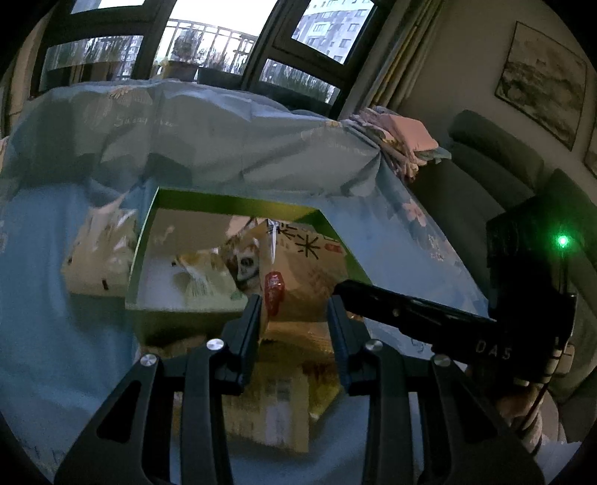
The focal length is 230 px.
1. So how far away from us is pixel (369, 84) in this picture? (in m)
It's about 1.109 m away.
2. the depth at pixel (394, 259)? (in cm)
49.4 cm, roughly.
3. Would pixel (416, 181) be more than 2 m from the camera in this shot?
nope
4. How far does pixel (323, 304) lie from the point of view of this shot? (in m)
Somewhere near 0.122 m.
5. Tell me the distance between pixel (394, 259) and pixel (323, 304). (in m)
Somewhere around 0.426 m.
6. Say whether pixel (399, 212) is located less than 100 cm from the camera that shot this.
yep
